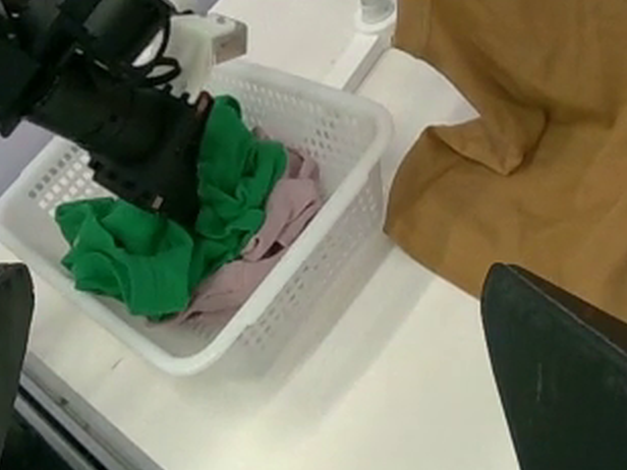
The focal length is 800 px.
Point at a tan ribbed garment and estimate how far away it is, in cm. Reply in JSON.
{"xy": [625, 33], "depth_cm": 58.0}
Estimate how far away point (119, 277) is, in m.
0.615
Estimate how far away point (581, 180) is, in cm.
60.6
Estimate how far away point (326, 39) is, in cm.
89.2
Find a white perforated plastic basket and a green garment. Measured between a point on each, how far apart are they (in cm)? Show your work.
White perforated plastic basket: pixel (340, 129), depth ≈ 67.5 cm
Green garment: pixel (131, 255), depth ≈ 62.1 cm
Offset across the image ≈ 19.6 cm
Depth offset = 67.5 - 62.1 = 5.4 cm
Total distance = √(offset across the image² + depth offset²) = √(19.6² + 5.4²) = 20.3 cm
